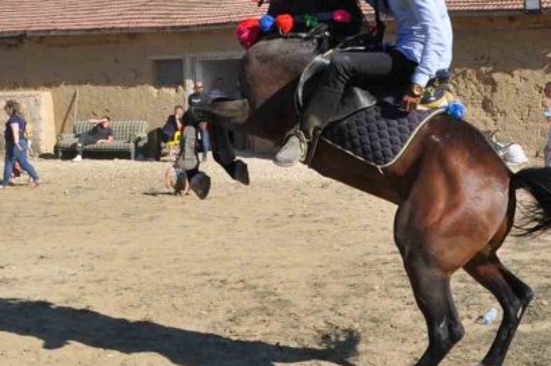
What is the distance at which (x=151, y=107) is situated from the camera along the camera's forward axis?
71.5 feet

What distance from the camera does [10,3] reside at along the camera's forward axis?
2608 centimetres

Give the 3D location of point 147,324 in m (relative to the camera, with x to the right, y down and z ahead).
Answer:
(-0.96, 1.07, 6.74)

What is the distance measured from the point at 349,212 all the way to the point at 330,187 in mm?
3234

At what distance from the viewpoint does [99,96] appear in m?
22.4

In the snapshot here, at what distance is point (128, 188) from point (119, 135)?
20.0ft

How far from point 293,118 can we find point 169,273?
3.68 meters

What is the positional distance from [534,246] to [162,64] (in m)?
14.4

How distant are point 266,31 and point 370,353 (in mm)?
2295

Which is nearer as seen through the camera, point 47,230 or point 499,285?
point 499,285

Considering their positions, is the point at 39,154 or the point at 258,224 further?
the point at 39,154

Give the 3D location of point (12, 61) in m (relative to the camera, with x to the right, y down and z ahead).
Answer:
(-6.98, -3.28, 23.46)

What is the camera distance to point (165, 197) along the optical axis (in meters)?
14.3

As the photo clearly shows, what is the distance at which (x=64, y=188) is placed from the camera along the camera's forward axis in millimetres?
15964

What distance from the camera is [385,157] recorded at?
5.02 metres

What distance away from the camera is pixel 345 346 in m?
6.09

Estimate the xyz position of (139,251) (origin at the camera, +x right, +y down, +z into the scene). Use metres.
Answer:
(-1.46, 0.74, 9.61)

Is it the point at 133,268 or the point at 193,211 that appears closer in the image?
the point at 133,268

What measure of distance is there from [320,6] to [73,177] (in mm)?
12976

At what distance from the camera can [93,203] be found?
13.8 m

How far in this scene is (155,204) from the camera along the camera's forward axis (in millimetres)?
13485

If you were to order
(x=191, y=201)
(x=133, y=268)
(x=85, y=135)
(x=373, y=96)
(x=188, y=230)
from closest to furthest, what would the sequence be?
(x=373, y=96)
(x=133, y=268)
(x=188, y=230)
(x=191, y=201)
(x=85, y=135)

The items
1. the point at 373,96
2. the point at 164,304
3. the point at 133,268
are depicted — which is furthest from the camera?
the point at 133,268
